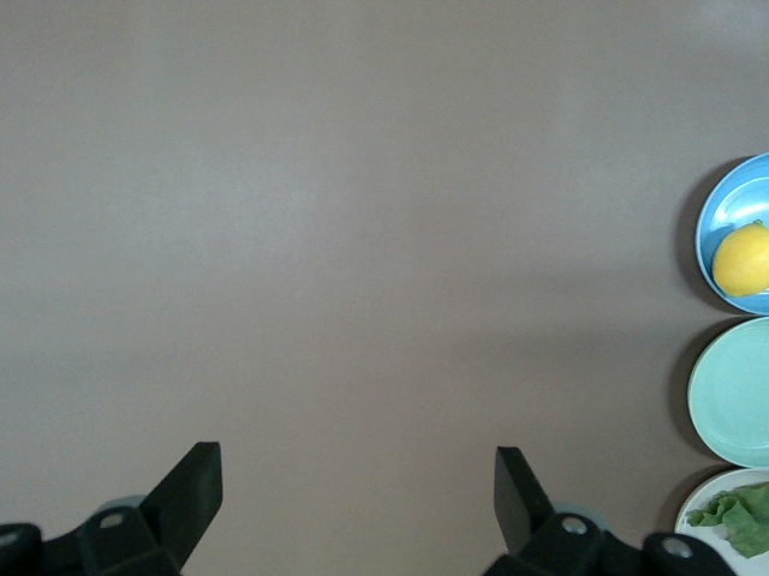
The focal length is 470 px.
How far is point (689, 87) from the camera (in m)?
0.557
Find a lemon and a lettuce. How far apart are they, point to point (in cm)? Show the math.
Lemon: at (741, 259), depth ≈ 52.6 cm
Lettuce: at (739, 517), depth ≈ 59.5 cm
Gap across the image ≈ 33.1 cm
Depth gap = 59.5 - 52.6 = 6.9 cm
Straight-line distance = sqrt(gap across the image^2 + depth gap^2) = sqrt(33.1^2 + 6.9^2) = 33.8 cm
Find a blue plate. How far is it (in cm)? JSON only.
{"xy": [721, 204], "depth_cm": 56.6}
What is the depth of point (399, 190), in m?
0.580
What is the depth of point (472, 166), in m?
0.574
